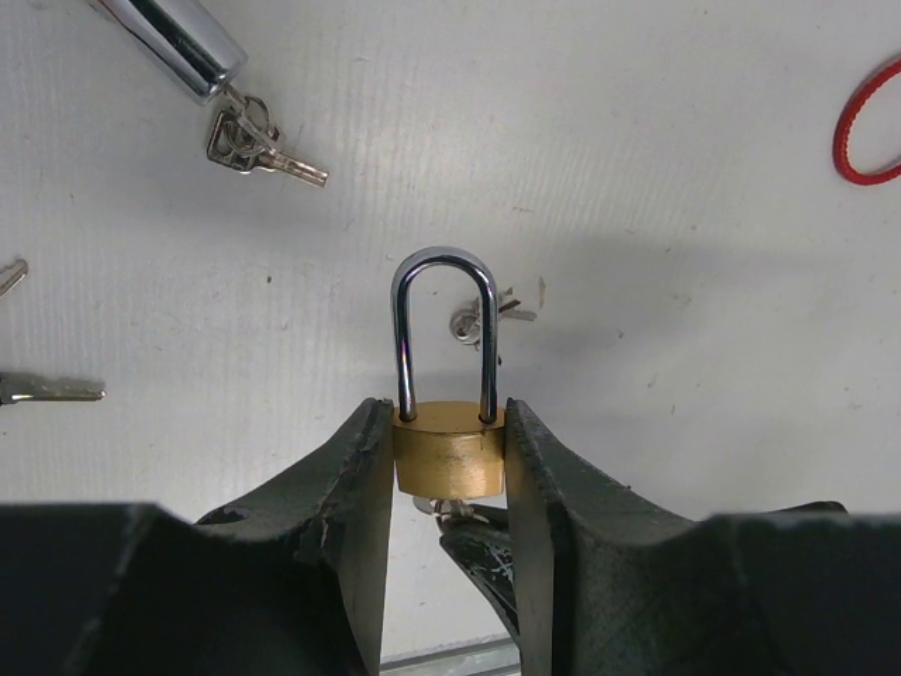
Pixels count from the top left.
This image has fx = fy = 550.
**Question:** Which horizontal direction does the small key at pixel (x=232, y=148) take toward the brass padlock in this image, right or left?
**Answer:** right

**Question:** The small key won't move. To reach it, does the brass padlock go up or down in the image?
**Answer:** up

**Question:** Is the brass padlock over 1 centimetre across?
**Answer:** yes

